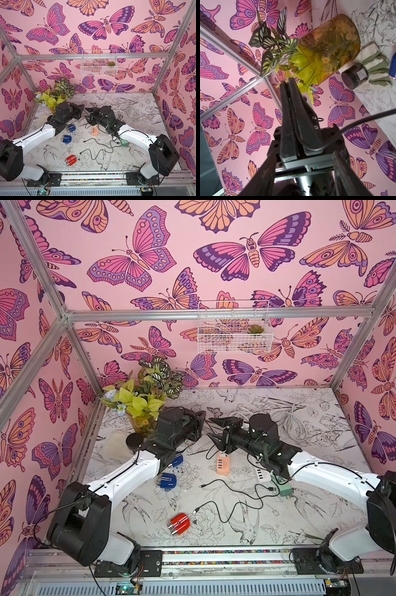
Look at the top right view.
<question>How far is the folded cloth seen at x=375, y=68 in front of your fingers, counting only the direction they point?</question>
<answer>Approx. 0.258 m</answer>
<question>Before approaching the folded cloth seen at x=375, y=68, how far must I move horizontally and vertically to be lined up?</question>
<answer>Right: 0.204 m, then up: 0.013 m</answer>
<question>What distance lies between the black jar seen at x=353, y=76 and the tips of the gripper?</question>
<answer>Approx. 0.328 m</answer>
